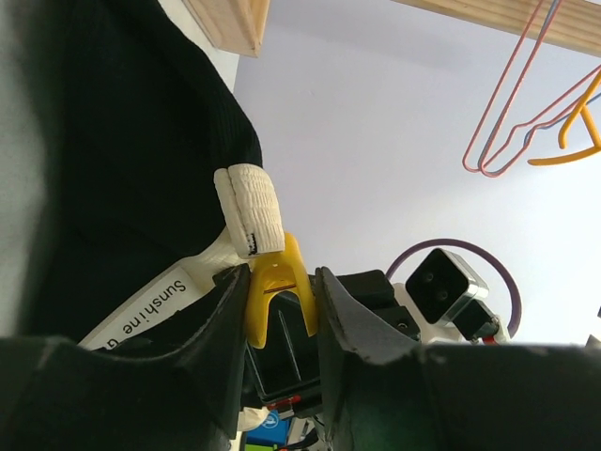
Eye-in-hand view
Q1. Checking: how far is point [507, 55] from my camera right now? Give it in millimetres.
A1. 686 millimetres or so.

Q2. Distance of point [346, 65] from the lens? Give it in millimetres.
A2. 685 millimetres.

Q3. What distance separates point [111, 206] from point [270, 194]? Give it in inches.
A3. Best guess: 3 inches.

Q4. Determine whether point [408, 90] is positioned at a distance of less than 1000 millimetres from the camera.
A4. yep

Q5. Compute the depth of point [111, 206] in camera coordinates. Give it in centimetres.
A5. The camera is 18 centimetres from point [111, 206].

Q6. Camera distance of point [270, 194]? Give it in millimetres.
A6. Somewhere near 150 millimetres.

